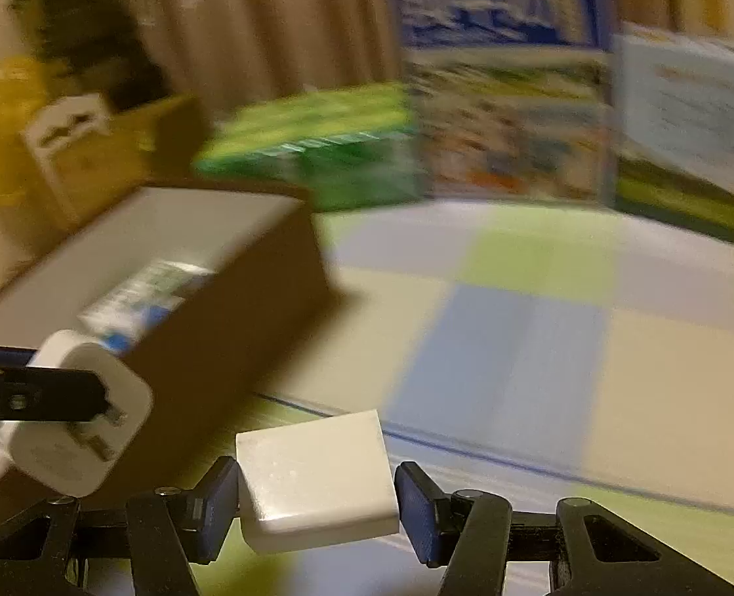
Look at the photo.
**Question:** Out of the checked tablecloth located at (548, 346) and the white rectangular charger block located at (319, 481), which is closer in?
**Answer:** The white rectangular charger block

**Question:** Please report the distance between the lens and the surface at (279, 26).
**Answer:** Approximately 57.4 inches

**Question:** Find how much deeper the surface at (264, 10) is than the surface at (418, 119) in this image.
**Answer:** Approximately 35.9 inches

